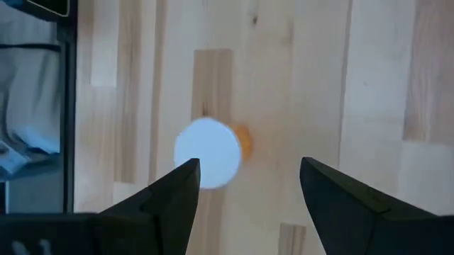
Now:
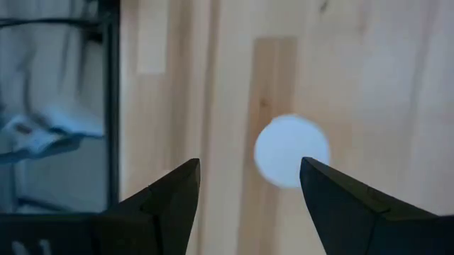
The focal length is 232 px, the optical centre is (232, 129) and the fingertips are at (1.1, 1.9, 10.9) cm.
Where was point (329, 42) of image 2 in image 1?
[262, 51]
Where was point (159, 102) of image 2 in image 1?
[112, 114]
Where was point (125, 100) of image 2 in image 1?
[80, 114]
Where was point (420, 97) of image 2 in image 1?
[345, 100]
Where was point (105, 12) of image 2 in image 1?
[62, 31]
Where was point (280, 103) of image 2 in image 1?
[220, 110]
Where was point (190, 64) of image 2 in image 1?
[139, 77]
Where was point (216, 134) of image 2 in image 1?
[163, 144]
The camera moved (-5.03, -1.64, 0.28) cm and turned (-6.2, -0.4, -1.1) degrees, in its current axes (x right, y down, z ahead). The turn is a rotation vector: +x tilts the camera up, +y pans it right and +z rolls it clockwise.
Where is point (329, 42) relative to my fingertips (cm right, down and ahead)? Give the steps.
Match in image 1: (262, 51)
Lens distortion: small
Corrected for the turn = (262, 51) rotated by (6.2, 0.4, 1.1) degrees = (267, 22)
Parallax in x = 267 - 329 = -62 px
Pixels from centre = 267 - 232 = 35 px
Depth = (focal length · move right - pixels from centre · move ahead) / parallax = (232 · (-5.03) - 35 · 0.28) / (-62) = (-1166.96 - 9.8) / (-62) = -1176.76 / (-62) = 19.0 cm
Right of the camera ≈ 8.1 cm
Down from the camera ≈ -7.2 cm
From the fingertips = (right, down, depth) - fingertips = (8.1, -7.2, 19.0) - (1.1, 1.9, 10.9) = (7.0, -9.1, 8.1) cm
Between the fingers? no
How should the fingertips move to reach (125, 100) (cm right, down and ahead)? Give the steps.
Match in image 1: (80, 114)
Lens distortion: small
Corrected for the turn = (80, 114) rotated by (6.2, 0.4, 1.1) degrees = (81, 86)
Parallax in x = 81 - 125 = -44 px
Pixels from centre = 81 - 232 = -151 px
Depth = (focal length · move right - pixels from centre · move ahead) / parallax = (232 · (-5.03) - (-151) · 0.28) / (-44) = (-1166.96 - (-42.28)) / (-44) = -1124.68 / (-44) = 25.6 cm
Right of the camera = (x - centre x) · depth / focal length = (125 - 232) · 25.6 / 232 = -11.8 cm
Down from the camera = (y - centre y) · depth / focal length = (100 - 129) · 25.6 / 232 = -3.2 cm
From the fingertips = (right, down, depth) - fingertips = (-11.8, -3.2, 25.6) - (1.1, 1.9, 10.9) = (-12.9, -5.1, 14.7) cm
Between the fingers? no
